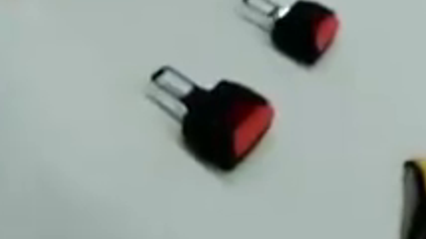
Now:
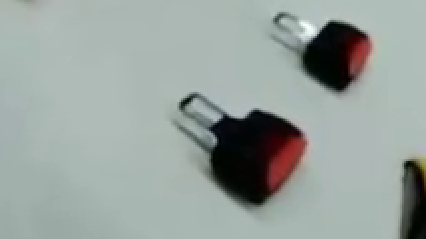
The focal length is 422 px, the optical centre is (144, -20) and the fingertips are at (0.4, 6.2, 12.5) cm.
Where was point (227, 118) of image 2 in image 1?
[197, 89]
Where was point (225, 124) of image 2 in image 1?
[195, 95]
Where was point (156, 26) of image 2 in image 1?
[130, 8]
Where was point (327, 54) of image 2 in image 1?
[295, 30]
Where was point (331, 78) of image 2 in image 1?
[300, 54]
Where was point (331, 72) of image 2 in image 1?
[299, 48]
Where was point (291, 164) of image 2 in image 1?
[259, 131]
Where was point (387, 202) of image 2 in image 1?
[379, 192]
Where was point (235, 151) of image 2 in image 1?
[204, 120]
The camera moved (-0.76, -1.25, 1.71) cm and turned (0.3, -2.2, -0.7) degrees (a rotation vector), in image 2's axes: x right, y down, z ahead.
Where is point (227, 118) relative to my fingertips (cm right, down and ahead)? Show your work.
Same point in image 1: (197, 89)
Lens distortion: too large to triangulate
Depth ~ 26.1 cm
Right of the camera ~ 5.4 cm
Down from the camera ~ 9.0 cm
Offset = (right, down, depth) - fingertips = (5.4, 9.0, 26.1) - (0.4, 6.2, 12.5) = (5.0, 2.8, 13.6) cm
Between the fingers? no
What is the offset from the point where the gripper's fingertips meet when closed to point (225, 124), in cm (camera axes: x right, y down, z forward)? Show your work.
Same point in image 1: (195, 95)
Lens distortion: too large to triangulate
Depth ~ 25.7 cm
Right of the camera ~ 5.2 cm
Down from the camera ~ 9.3 cm
Offset = (right, down, depth) - fingertips = (5.2, 9.3, 25.7) - (0.4, 6.2, 12.5) = (4.8, 3.1, 13.2) cm
Between the fingers? no
